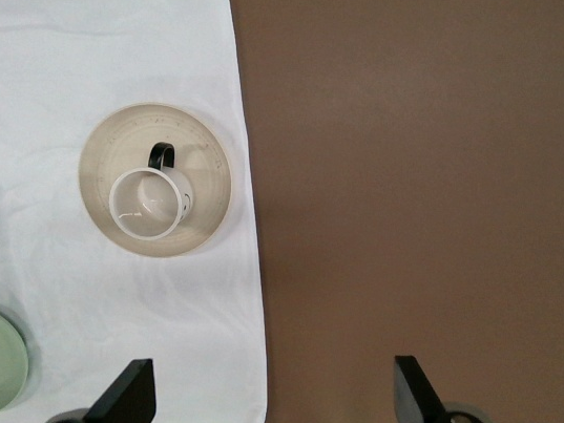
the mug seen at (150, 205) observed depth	60.9 centimeters
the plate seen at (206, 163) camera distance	60.6 centimeters
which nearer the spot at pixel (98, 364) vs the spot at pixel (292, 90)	the spot at pixel (292, 90)
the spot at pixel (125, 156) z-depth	61.1 centimeters
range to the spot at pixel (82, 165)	60.9 centimeters
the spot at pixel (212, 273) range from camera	63.8 centimeters
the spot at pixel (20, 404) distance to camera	70.2 centimeters
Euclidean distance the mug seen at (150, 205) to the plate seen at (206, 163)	10.3 centimeters
